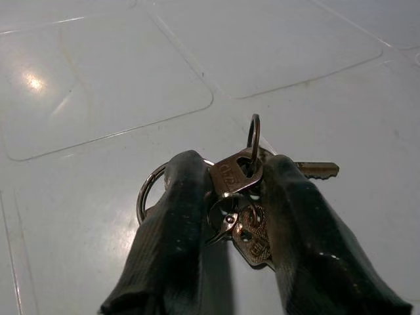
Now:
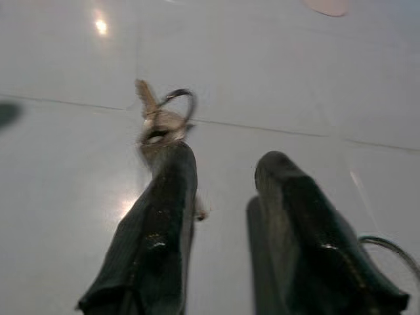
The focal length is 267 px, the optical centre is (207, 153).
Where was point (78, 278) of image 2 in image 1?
out of view
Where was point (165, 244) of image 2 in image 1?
on the gripper
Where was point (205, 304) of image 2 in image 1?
out of view
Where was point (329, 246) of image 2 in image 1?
on the gripper
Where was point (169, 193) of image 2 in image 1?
on the gripper
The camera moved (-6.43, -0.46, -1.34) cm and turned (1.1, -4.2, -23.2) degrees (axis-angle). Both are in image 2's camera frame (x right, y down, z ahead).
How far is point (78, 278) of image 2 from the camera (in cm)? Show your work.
Match in image 1: out of view, so can't triangulate
Depth by eye ≈ 8.2 cm
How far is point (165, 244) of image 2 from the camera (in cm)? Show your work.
Match in image 1: it moves with the camera, so can't triangulate
Depth by eye ≈ 5.8 cm
